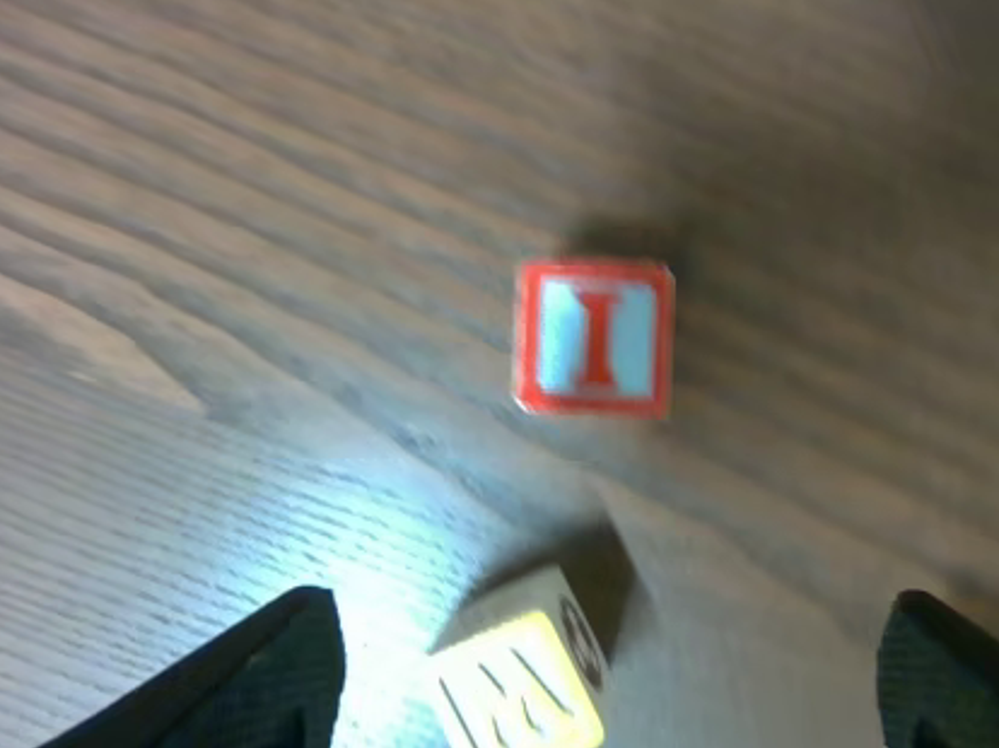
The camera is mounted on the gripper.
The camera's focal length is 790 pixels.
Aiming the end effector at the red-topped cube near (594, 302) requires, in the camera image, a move up.
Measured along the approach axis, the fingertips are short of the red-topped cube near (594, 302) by 7 centimeters.
